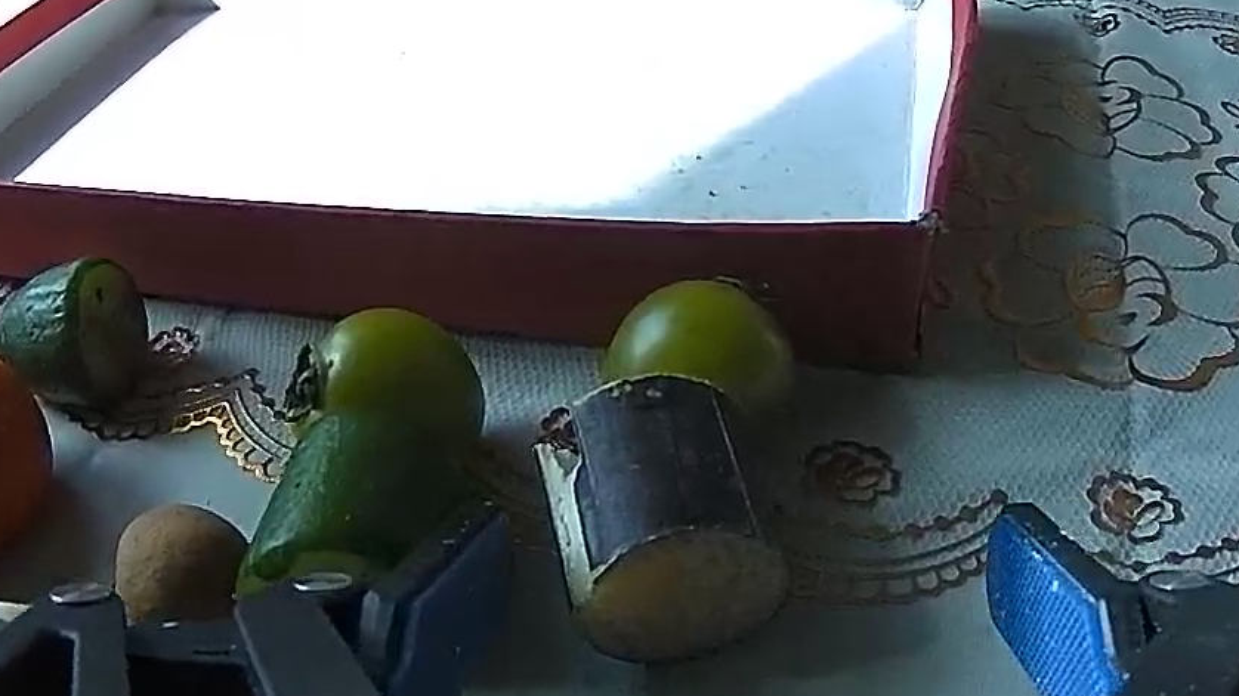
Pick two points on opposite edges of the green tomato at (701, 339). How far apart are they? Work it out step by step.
Real span ~ 3.1 cm
Opposite edges: (622, 321), (792, 361)
Span in pixels = sqrt((792 - 622)**2 + (361 - 321)**2) = 175 px
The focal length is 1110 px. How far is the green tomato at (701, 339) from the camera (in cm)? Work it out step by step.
Distance from the camera = focal length * real span / span in pixels = 1110 * 3.1 / 175 = 19.7 cm
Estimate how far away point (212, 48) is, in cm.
37.0
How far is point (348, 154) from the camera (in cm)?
30.5
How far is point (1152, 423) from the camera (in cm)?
21.0
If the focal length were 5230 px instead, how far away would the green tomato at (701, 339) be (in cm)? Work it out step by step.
Distance from the camera = focal length * real span / span in pixels = 5230 * 3.1 / 175 = 92.6 cm
